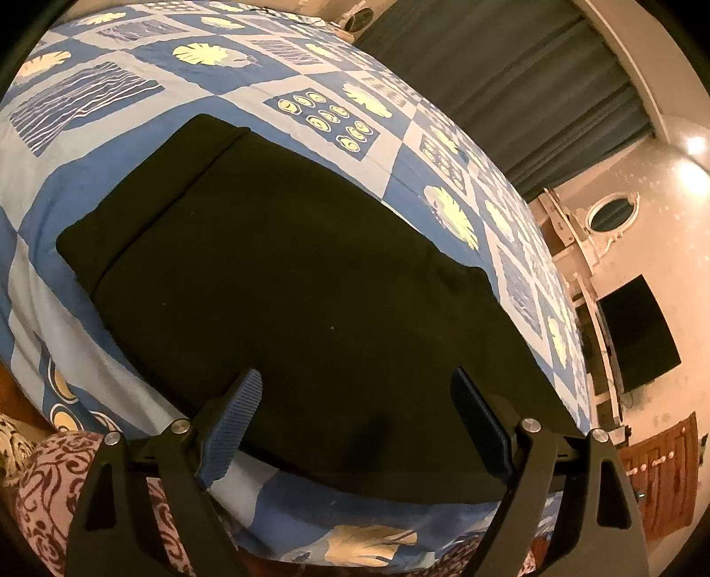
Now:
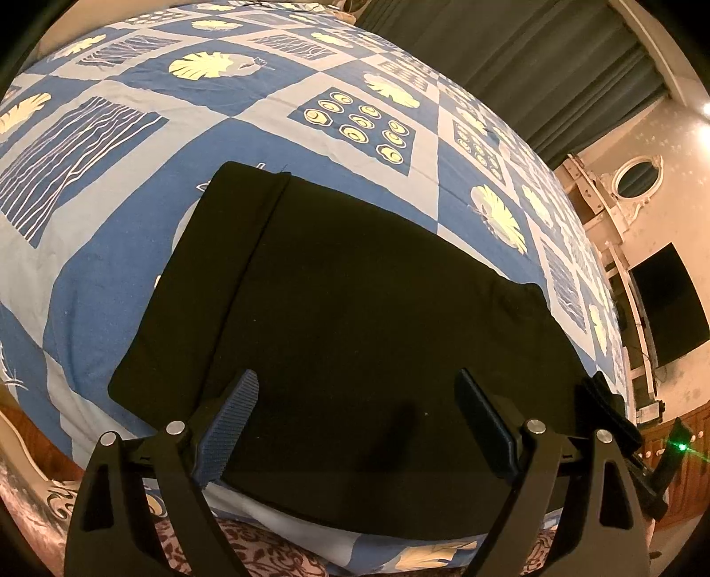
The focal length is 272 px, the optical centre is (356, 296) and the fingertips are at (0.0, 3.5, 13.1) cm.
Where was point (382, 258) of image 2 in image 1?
[311, 199]
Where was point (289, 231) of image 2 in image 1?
[236, 166]
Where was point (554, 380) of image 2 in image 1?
[508, 370]
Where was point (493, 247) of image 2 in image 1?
[437, 231]
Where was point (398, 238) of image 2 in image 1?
[330, 188]
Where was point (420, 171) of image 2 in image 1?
[375, 162]
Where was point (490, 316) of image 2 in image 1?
[425, 279]
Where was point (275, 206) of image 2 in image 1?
[230, 145]
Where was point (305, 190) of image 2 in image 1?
[259, 141]
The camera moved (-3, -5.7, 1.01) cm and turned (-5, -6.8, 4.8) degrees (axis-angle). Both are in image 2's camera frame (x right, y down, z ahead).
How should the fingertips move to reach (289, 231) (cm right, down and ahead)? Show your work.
In image 1: (236, 166)
Lens distortion: too large to triangulate
Depth by eye ≈ 13.8 cm
Right of the camera = (x − centre x) × depth ÷ focal length = (289 − 356) × 13.8 ÷ 272 = -3.4 cm
Down from the camera = (y − centre y) × depth ÷ focal length = (231 − 296) × 13.8 ÷ 272 = -3.3 cm
Offset = (right, down, depth) − fingertips = (-3.4, -3.3, 13.8) − (0.0, 3.5, 13.1) = (-3.4, -6.8, 0.7) cm
If I closed now, would that point be between the fingertips? no
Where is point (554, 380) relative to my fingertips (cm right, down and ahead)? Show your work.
In image 1: (508, 370)
Lens distortion: too large to triangulate
Depth by eye ≈ 22.2 cm
Right of the camera ≈ 21.1 cm
Down from the camera ≈ 8.9 cm
Offset = (right, down, depth) − fingertips = (21.1, 8.9, 22.2) − (0.0, 3.5, 13.1) = (21.1, 5.4, 9.1) cm
If I closed now, would that point be between the fingertips? no
